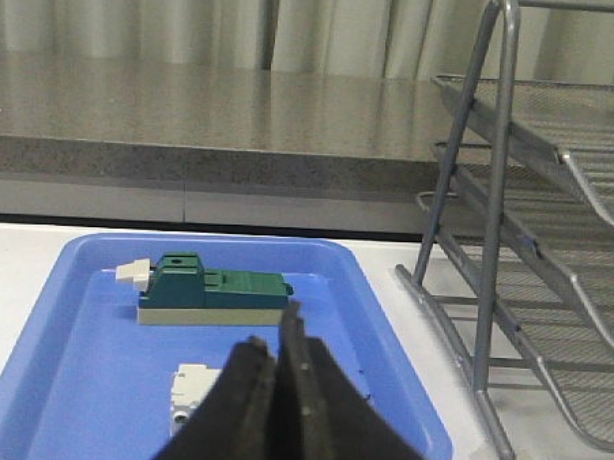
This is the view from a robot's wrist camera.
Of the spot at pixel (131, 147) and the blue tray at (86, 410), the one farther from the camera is the spot at pixel (131, 147).
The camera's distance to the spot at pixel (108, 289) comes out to 57.0cm.
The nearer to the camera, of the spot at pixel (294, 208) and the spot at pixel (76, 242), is the spot at pixel (76, 242).
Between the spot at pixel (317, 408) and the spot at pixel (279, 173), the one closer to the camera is the spot at pixel (317, 408).
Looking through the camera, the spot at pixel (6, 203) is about 68.7cm away.
